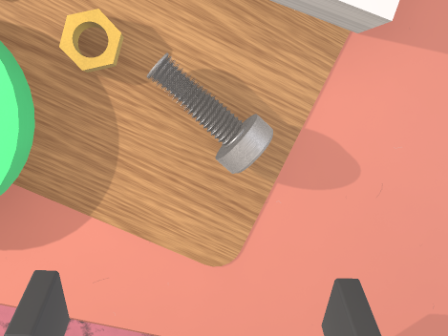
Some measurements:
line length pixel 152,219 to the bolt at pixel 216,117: 6.7 cm.
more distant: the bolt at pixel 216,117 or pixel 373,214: Pixel 373,214.
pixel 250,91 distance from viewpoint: 21.8 cm.
